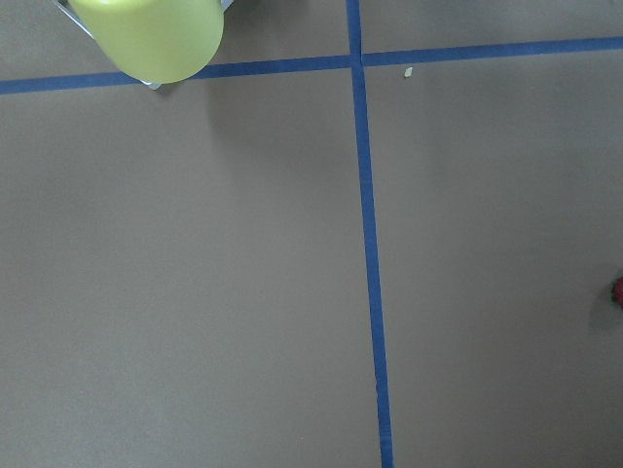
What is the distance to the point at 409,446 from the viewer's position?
37.2cm

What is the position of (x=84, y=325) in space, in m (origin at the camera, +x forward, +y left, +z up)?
(0.355, 0.179, -0.069)

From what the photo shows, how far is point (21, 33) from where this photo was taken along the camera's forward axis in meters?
0.339

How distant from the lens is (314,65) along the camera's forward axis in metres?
0.349

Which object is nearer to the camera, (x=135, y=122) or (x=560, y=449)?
(x=135, y=122)

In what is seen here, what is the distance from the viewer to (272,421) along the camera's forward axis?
0.366 meters

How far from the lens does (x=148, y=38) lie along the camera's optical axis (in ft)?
0.718

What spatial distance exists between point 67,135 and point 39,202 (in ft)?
0.184

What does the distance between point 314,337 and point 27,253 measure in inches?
9.17

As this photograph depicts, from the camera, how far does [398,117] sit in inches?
13.94

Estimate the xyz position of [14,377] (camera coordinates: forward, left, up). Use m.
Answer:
(0.356, 0.235, -0.111)

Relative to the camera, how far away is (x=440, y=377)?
0.369 m

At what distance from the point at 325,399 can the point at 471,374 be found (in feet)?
0.397

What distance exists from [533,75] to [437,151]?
0.097 m

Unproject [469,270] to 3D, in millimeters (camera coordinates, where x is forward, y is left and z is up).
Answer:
(364, -127, -27)

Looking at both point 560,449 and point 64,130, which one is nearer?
point 64,130

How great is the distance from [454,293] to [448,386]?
3.01 inches

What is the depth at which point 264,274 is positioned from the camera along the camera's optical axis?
0.358 metres

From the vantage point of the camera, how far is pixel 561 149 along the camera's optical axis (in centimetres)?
36.1

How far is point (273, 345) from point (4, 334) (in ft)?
0.690

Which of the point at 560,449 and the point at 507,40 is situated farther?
the point at 560,449
